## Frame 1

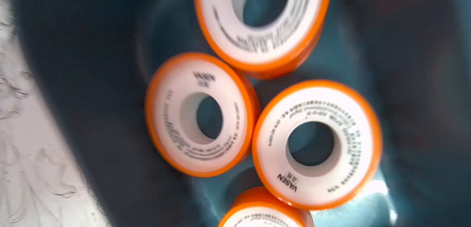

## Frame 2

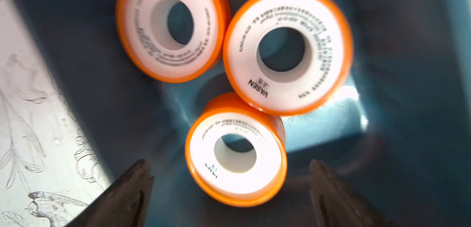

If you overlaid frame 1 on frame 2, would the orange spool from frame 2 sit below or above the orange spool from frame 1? above
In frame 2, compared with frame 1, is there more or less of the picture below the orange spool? more
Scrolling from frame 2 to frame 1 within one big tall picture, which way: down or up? up
